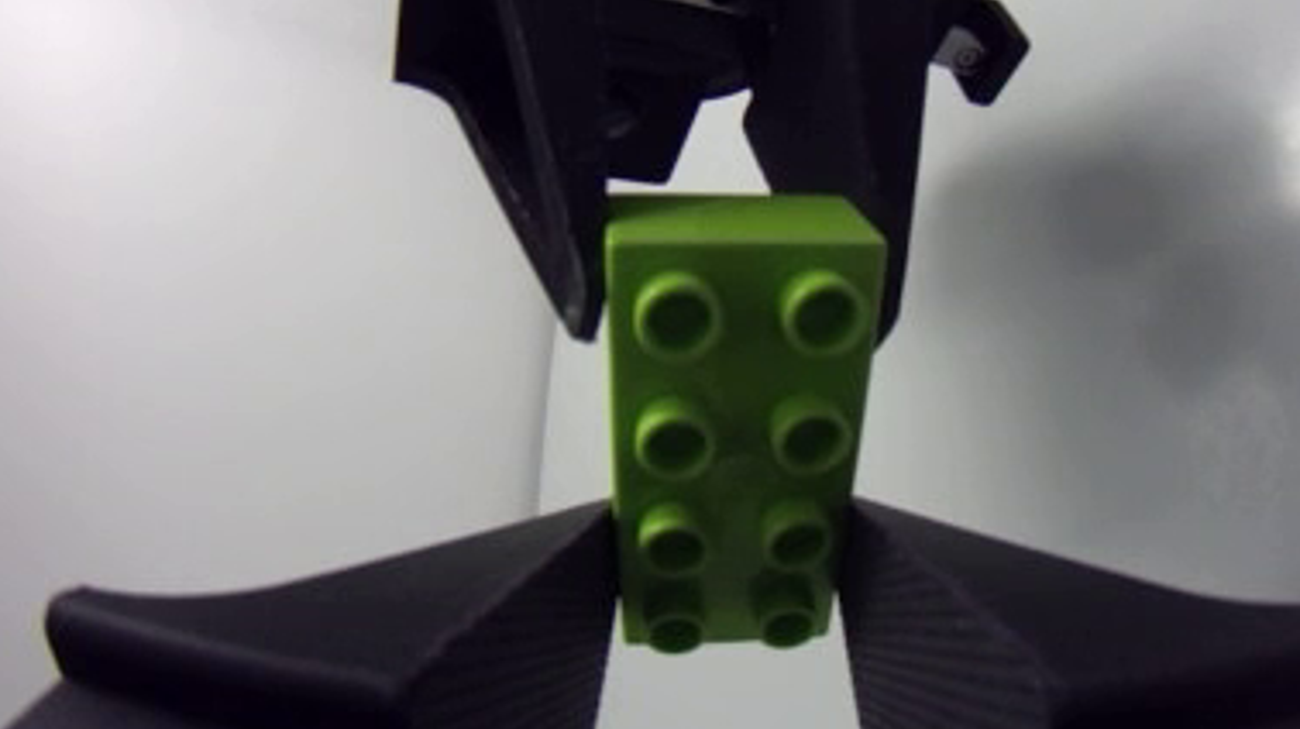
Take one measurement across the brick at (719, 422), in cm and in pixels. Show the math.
Physical size ≈ 3.1 cm
Edge pixels: (610, 422), (858, 422)
Size in the image = 858 - 610 = 248 px
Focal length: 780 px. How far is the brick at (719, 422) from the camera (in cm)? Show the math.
Distance from the camera = focal length * physical size / size in the image = 780 * 3.1 / 248 = 9.8 cm
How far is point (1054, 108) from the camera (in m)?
0.251
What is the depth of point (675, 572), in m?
0.100
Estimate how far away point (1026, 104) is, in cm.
26.4
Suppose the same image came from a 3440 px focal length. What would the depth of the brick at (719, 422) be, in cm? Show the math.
Distance from the camera = focal length * physical size / size in the image = 3440 * 3.1 / 248 = 43.0 cm
